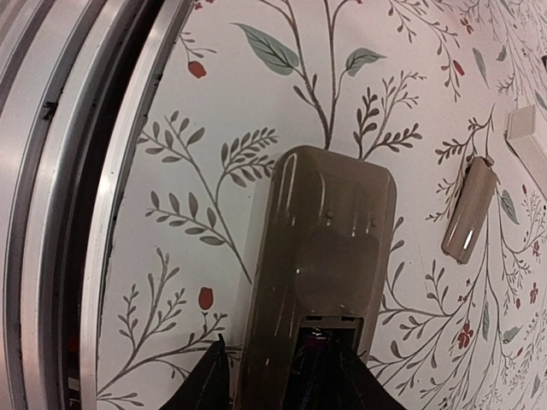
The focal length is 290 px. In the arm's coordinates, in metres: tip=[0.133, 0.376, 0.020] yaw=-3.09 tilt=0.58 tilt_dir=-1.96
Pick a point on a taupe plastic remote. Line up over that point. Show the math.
Taupe plastic remote: pixel (320, 256)
Where the gripper would land: (278, 351)
Error right in the picture ≈ 0.012 m
Error up in the picture ≈ 0.035 m
Picture right, in the arm's axes = (cos(yaw), sin(yaw)) = (cos(-3.09), sin(-3.09)) = (-0.999, -0.052)
Picture up, in the arm's axes = (-sin(yaw), cos(yaw)) = (0.052, -0.999)
Move = error right × picture right + error up × picture up = 0.012 × (-0.999, -0.052) + 0.035 × (0.052, -0.999) = (-0.010, -0.036) m
Goal = tip + move = (0.133, 0.376) + (-0.010, -0.036) = (0.123, 0.340) m
Length of the move = √((-0.010)² + (-0.036)²) = 0.037 m
Already lined up (within 0.02 m)? 0.037 ≥ 0.02, so no
